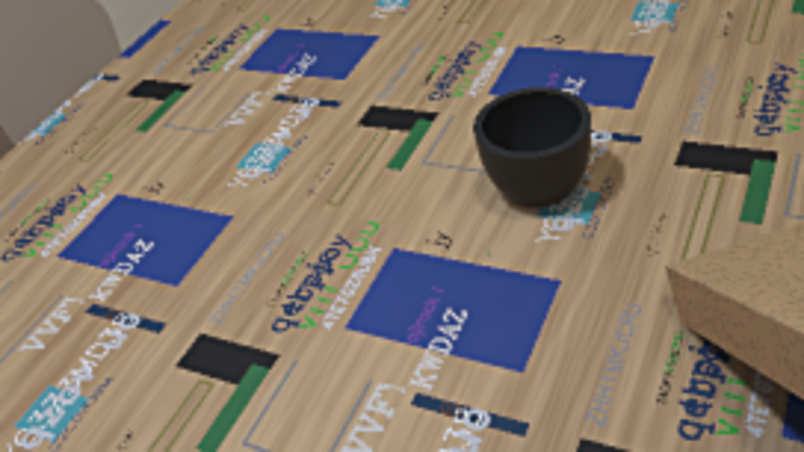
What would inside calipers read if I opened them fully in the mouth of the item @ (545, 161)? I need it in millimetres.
48

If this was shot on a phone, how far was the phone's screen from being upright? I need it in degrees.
42

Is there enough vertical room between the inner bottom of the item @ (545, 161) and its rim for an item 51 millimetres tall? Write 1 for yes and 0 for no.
0

